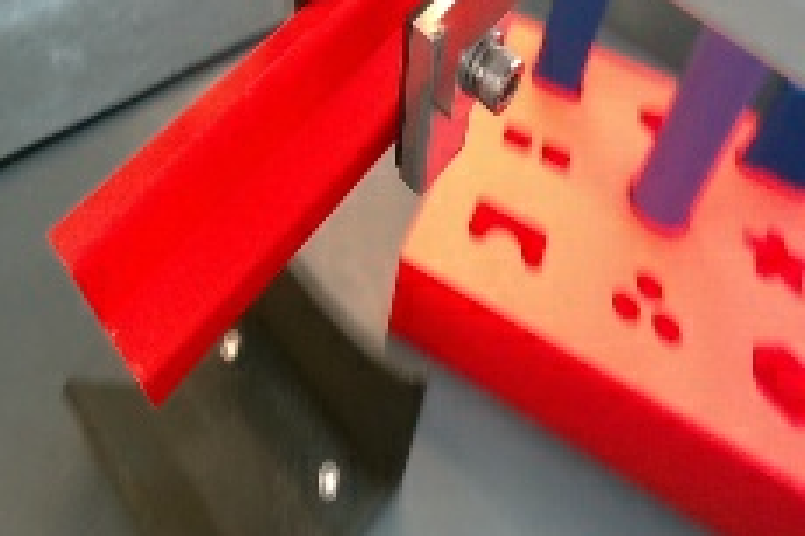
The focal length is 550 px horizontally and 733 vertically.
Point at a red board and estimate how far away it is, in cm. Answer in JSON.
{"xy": [530, 271], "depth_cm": 28.6}
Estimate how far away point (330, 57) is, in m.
0.138
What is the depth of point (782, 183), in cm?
34.7
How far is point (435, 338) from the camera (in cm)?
30.1
